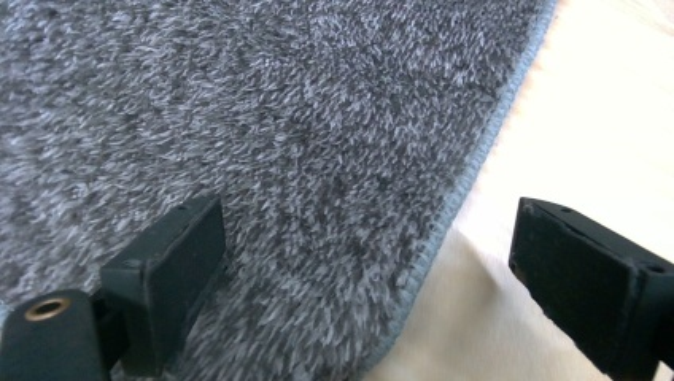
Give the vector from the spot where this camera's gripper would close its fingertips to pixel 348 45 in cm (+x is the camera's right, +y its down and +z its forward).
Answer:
(-0.4, -5.7, 0.8)

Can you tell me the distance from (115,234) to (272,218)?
4.0 cm

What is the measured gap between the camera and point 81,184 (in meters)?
0.093

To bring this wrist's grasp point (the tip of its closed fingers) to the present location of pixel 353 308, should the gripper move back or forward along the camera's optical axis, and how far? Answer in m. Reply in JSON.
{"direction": "back", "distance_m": 0.028}

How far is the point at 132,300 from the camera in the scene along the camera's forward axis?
58 mm

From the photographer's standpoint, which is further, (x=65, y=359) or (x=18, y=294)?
(x=18, y=294)

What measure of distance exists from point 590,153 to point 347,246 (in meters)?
0.100

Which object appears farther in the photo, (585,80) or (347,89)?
(585,80)

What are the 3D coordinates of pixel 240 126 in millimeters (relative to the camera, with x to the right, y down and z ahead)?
(-28, -19, 103)

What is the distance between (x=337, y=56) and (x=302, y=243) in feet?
0.216

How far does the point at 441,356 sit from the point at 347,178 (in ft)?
0.185

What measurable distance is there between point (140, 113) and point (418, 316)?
0.333ft

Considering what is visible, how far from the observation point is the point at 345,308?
84 millimetres

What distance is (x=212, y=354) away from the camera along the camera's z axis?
0.079 m

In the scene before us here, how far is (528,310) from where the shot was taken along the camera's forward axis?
0.337 feet

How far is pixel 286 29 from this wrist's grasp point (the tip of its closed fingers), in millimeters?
69

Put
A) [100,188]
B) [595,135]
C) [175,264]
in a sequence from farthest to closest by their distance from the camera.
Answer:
[595,135], [100,188], [175,264]

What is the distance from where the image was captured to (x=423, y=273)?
0.092 m

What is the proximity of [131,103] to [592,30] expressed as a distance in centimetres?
18.3

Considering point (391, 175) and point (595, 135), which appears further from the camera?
point (595, 135)

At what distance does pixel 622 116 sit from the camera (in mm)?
132

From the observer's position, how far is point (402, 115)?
10.7cm

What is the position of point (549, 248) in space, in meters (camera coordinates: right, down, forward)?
(0.047, 0.013, 0.076)

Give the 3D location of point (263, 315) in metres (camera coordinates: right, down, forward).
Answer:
(-0.018, 0.030, 0.083)

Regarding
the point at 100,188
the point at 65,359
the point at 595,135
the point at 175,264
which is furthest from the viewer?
the point at 595,135

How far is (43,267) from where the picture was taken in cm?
8.4

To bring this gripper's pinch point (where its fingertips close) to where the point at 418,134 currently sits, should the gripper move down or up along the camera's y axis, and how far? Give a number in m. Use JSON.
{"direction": "up", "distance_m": 0.023}
